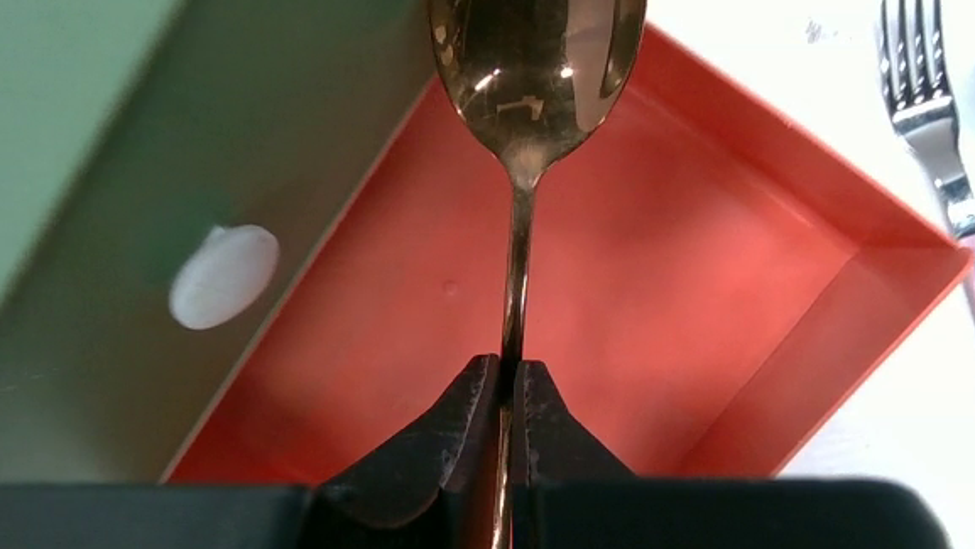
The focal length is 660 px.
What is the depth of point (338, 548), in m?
0.04
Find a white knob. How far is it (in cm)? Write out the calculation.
Position in the image: (222, 276)
Edges: (184, 326), (263, 227)
Size in the image = sqrt((263 - 184)^2 + (326 - 227)^2) = 127 px
Physical size ≈ 2.1 cm
Distance from the camera = focal length * physical size / size in the image = 660 * 2.1 / 127 = 10.9 cm
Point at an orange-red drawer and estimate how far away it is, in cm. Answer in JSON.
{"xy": [676, 304], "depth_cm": 21.4}
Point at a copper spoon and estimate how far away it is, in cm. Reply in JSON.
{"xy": [533, 0], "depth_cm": 10.9}
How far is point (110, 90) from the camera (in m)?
0.08
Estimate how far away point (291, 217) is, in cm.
13.1
